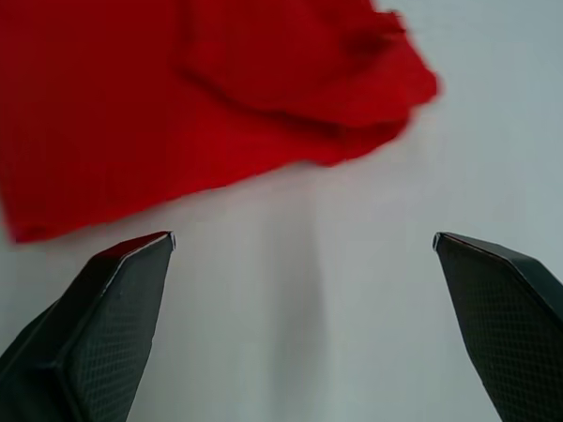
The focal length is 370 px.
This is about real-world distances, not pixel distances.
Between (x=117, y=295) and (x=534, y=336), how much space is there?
74 millimetres

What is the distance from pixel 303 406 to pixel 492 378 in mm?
71

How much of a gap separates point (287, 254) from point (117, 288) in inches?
3.31

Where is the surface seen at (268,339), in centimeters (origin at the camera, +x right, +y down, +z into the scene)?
(-0.4, 4.5, 13.1)

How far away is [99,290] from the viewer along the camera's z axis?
0.064 meters

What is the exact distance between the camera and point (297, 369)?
13.0 cm

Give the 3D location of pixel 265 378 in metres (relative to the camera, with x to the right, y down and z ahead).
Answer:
(-0.006, 0.057, 0.125)

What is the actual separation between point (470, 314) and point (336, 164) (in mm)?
95

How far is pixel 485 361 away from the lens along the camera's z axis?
0.250 feet

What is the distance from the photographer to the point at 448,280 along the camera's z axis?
9.4cm

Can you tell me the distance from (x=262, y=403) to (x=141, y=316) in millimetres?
64

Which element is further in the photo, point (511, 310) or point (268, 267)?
point (268, 267)

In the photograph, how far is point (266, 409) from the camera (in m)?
0.121

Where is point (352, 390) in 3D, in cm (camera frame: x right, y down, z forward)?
(2.5, 6.4, 13.0)

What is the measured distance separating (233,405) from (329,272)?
59 mm

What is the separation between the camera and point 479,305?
78mm

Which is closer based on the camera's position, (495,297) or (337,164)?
(495,297)

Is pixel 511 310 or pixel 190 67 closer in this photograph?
pixel 511 310

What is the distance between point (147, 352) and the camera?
83 mm

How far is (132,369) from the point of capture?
74 mm

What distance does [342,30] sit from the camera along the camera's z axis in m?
0.183
